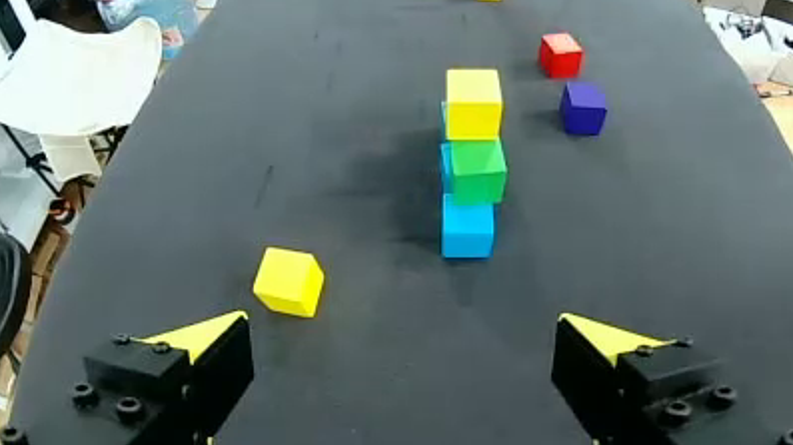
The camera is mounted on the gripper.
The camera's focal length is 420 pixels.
Question: Someone says the red cube at [562, 52] is nearer to the camera than the green cube at [476, 158]. Are they right?
(A) no (B) yes
Answer: A

Question: Suppose the image is mirrored top-to-bottom; is the blue cube at [468, 222] then positioned higher in it than the red cube at [562, 52]?
(A) yes (B) no
Answer: A

Question: Which way would a fan aimed from the green cube at [476, 158] at the yellow cube at [290, 276] push the air, right or left as seen by the camera?
(A) left (B) right
Answer: A

Question: With one ping from a sonar on the camera, would it pick up the echo off the yellow cube at [290, 276] before the one off the red cube at [562, 52]?
(A) no (B) yes
Answer: B

Question: Suppose I rotate this shot 90° counterclockwise to make it portrait. Will the purple cube at [584, 106] sit higher or lower in the frame than the yellow cube at [290, 276]?
(A) higher (B) lower
Answer: A

Question: Reading the image from its top edge downward, does the blue cube at [468, 222] come before the purple cube at [584, 106]?
(A) yes (B) no
Answer: B

